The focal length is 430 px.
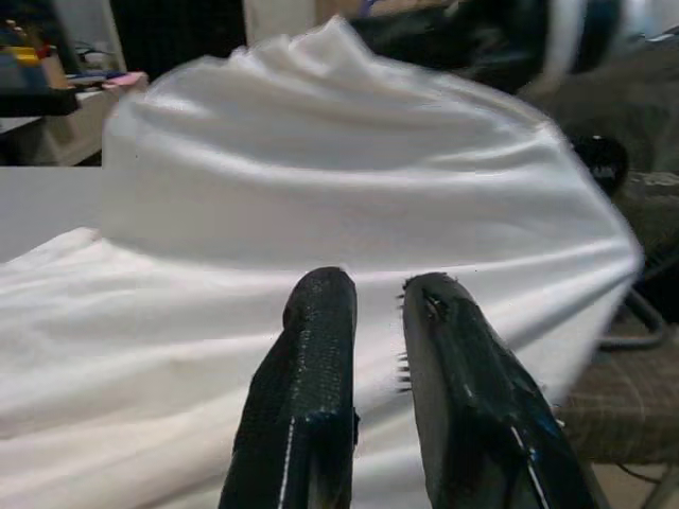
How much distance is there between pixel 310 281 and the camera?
86mm

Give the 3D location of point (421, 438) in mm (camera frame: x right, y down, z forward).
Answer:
(14, 33, 77)

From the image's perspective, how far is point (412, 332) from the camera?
8.7 centimetres

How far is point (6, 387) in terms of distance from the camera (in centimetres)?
20.9

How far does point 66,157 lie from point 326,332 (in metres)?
1.111

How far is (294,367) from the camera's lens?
0.205 ft

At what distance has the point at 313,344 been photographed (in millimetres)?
67

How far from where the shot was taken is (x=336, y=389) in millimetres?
62

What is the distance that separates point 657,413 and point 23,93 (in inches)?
51.55

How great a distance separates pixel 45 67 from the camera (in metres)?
0.961

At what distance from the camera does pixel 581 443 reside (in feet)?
2.300

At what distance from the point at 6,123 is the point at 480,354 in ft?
3.622

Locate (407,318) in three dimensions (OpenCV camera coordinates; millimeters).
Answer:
(14, 13, 91)

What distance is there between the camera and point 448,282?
0.083 metres

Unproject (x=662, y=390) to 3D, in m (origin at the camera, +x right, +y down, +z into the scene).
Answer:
(0.508, 0.215, 0.678)

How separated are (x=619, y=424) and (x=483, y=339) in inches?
30.85
